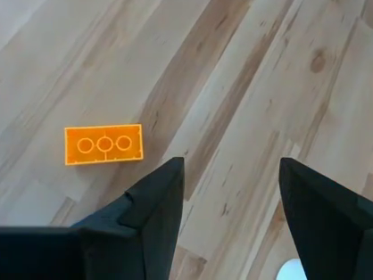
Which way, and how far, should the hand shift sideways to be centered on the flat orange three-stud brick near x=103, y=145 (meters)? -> 0.102 left
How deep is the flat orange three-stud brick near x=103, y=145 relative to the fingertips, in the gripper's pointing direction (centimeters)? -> 13.1
